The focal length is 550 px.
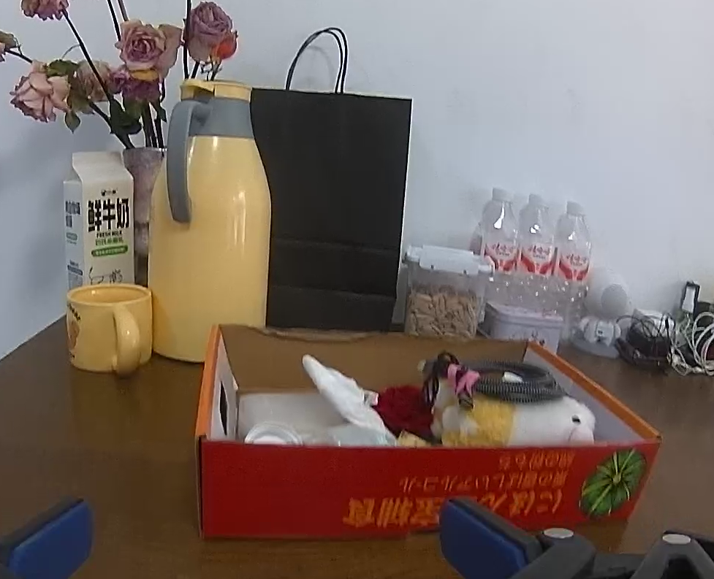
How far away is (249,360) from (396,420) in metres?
0.157

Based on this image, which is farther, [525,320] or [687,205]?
[687,205]

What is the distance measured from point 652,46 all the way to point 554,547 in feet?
3.225

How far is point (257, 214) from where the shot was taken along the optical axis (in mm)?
589

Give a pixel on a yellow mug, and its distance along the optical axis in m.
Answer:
[111,326], 0.509 m

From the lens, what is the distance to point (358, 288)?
0.723m

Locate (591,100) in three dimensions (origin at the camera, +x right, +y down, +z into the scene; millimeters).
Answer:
(391, -317, 804)

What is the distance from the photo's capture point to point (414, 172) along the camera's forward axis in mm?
812

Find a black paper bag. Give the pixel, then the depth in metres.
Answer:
(334, 209), 0.707 metres

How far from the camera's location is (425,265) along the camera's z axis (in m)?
0.700

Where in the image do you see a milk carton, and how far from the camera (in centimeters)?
(98, 231), 61.6 centimeters

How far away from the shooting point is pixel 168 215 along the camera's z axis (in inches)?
21.62

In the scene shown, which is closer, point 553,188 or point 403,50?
point 403,50

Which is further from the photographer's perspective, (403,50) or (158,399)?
(403,50)

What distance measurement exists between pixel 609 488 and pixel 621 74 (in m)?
0.730

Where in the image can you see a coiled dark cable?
(498, 377)

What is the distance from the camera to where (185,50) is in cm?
58.9

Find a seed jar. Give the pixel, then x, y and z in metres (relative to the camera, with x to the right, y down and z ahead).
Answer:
(443, 293), at (0.115, 0.003, 0.715)

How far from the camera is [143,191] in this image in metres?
0.652

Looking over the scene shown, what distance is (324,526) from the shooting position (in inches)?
12.03

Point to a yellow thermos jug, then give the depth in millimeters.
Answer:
[210, 231], 555 millimeters

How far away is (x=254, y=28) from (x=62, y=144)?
1.154ft

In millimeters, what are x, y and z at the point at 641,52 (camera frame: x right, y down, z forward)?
(502, -420, 791)
